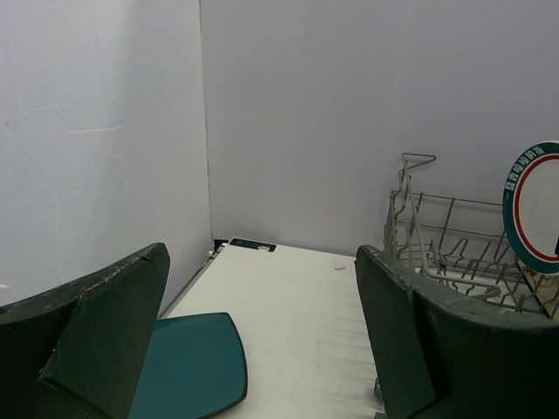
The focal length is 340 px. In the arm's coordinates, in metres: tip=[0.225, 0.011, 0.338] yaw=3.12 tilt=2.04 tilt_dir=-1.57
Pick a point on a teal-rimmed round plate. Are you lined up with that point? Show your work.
Teal-rimmed round plate: at (542, 235)
Going straight down, the gripper lands: below the picture
Error right in the picture: about 0.335 m
Error up in the picture: about 0.239 m
Picture right, in the arm's axes = (cos(yaw), sin(yaw)) = (cos(3.12), sin(3.12)) = (-1.000, 0.022)
Picture up, in the arm's axes = (-sin(yaw), cos(yaw)) = (-0.022, -1.000)
Move = error right * picture right + error up * picture up = 0.335 * (-1.000, 0.022) + 0.239 * (-0.022, -1.000) = (-0.340, -0.232) m
Target = tip + move = (0.225, 0.011) + (-0.340, -0.232) = (-0.115, -0.221) m
Length of the move = sqrt((-0.340)^2 + (-0.232)^2) = 0.412 m
Lined up (within 0.02 m)? 0.412 >= 0.02, so no
